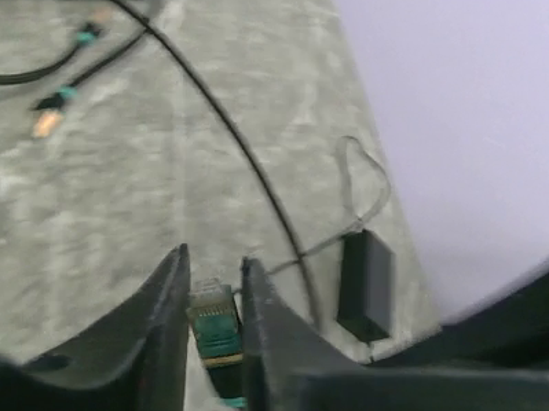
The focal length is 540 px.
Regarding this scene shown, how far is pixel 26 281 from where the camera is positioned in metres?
0.30

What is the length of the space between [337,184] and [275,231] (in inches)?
6.07

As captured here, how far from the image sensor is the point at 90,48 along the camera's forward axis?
1.277 ft

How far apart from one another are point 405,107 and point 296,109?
0.23 meters

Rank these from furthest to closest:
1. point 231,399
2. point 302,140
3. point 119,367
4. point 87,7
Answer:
point 302,140 > point 87,7 > point 231,399 > point 119,367

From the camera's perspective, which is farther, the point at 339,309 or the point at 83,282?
the point at 339,309

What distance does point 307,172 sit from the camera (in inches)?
23.54

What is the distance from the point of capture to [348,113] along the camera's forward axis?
72.7 cm

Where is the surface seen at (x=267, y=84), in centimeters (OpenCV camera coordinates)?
(-0.8, -13.0, 58.1)

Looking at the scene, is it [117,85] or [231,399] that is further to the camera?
[117,85]

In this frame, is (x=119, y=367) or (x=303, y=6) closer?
(x=119, y=367)

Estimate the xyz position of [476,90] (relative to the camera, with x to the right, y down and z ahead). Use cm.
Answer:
(26.6, -15.3, 72.6)

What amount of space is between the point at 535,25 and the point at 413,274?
0.35m

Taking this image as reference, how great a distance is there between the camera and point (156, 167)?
1.351ft

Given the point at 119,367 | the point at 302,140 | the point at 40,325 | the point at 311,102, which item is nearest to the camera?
the point at 119,367

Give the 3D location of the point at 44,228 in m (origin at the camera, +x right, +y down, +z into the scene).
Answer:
(-0.141, 0.014, 0.321)

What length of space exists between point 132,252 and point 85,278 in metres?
0.04

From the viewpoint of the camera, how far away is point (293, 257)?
0.53 metres

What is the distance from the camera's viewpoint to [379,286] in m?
0.57

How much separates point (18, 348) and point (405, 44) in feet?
2.15

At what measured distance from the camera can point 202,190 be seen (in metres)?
0.45

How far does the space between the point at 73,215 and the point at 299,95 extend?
35.5 cm

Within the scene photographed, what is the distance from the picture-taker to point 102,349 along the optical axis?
0.08 m
